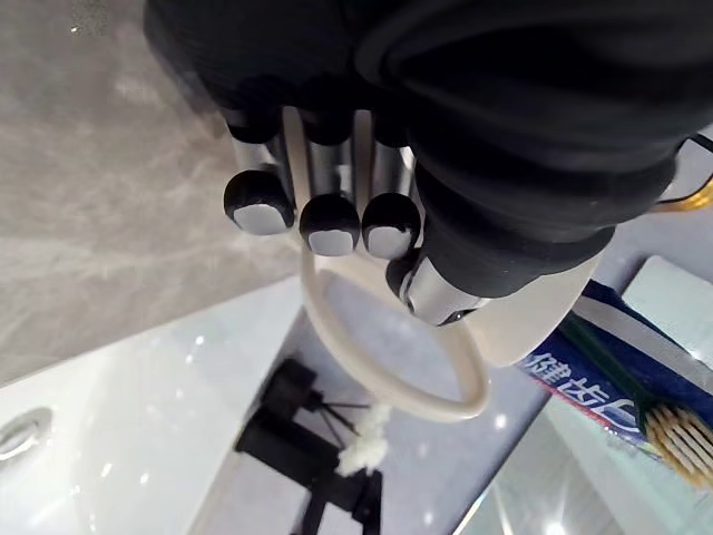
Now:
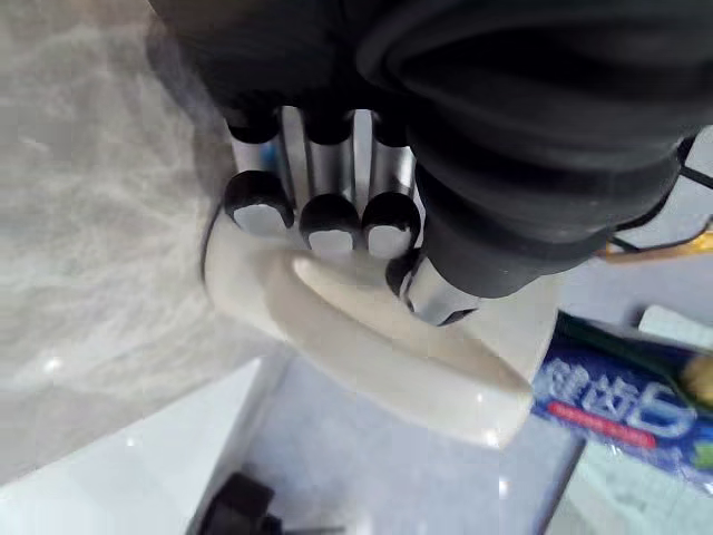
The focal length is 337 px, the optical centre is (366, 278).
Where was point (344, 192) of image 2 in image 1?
on the gripper
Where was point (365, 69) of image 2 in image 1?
on the gripper
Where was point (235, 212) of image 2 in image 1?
on the gripper
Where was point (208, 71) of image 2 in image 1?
on the gripper
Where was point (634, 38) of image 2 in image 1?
on the gripper
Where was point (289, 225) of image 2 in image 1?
on the gripper
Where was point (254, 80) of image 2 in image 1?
on the gripper
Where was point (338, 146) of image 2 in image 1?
on the gripper
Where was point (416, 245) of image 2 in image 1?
on the gripper
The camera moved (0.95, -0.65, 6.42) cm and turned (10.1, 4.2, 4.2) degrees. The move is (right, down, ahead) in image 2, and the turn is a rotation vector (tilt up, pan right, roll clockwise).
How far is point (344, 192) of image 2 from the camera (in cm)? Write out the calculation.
Match in image 1: it moves with the camera, so can't triangulate
Depth by eye ≈ 11.3 cm
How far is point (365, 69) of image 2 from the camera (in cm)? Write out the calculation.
Match in image 1: it moves with the camera, so can't triangulate
Depth by eye ≈ 5.9 cm
